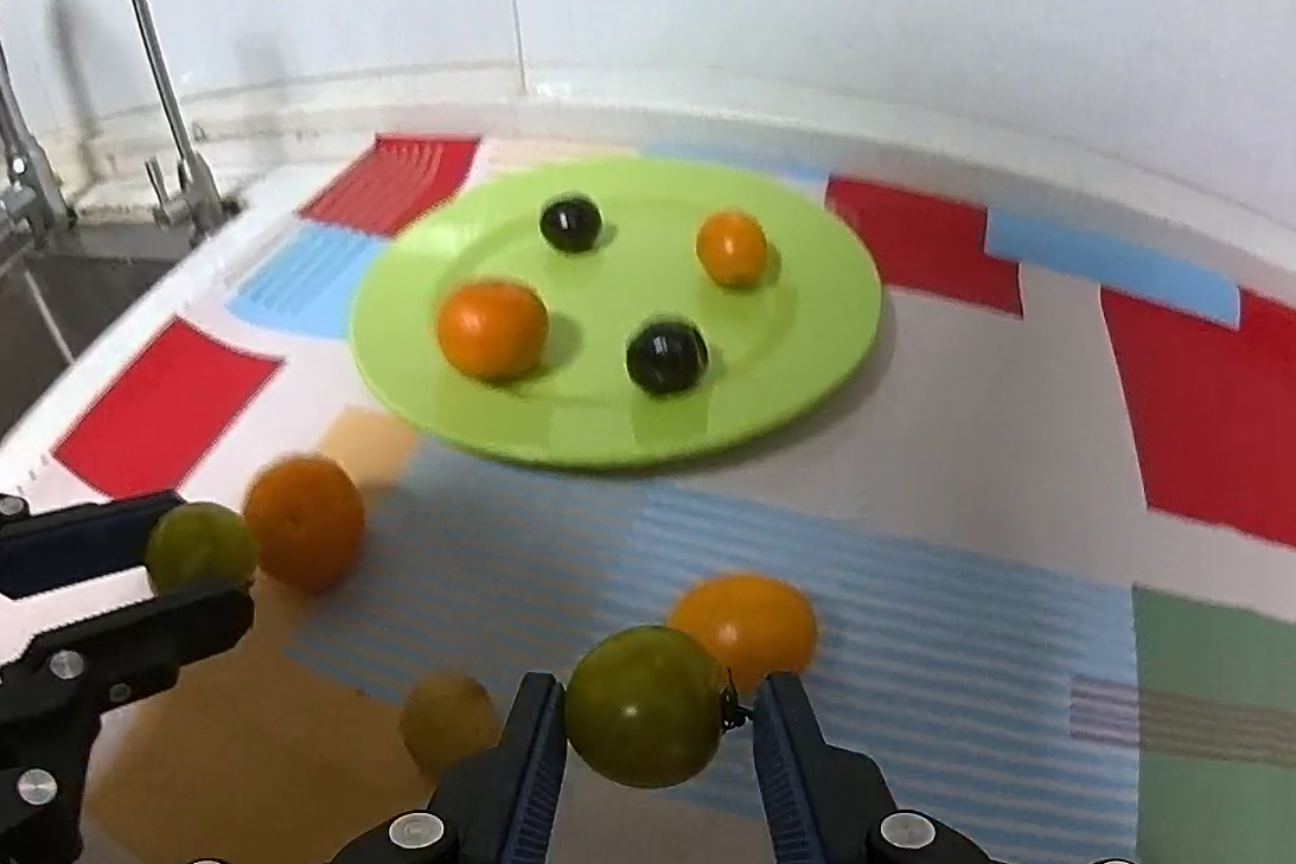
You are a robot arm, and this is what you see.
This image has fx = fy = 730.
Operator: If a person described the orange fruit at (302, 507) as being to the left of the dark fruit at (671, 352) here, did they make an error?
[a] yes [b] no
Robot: [b]
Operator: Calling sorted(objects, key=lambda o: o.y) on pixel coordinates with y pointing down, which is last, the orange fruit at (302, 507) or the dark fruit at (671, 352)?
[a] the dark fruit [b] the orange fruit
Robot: [b]
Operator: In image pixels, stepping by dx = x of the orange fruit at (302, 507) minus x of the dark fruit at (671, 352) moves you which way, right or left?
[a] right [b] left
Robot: [b]
